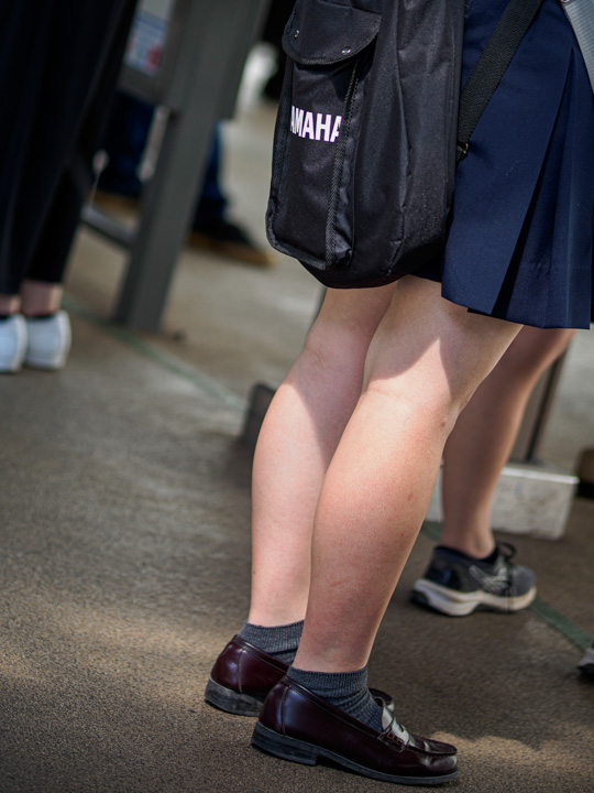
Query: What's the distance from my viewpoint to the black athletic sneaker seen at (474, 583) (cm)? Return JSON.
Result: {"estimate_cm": 218.3}
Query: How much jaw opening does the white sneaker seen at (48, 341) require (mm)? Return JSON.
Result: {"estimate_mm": 90}
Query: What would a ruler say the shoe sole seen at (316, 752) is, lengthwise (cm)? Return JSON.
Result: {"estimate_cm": 22.6}
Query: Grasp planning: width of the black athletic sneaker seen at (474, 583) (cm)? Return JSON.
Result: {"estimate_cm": 7.7}
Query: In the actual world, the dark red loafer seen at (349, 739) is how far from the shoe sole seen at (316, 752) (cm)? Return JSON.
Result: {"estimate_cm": 4.2}
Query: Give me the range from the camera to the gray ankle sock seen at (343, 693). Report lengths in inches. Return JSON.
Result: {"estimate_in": 65.7}
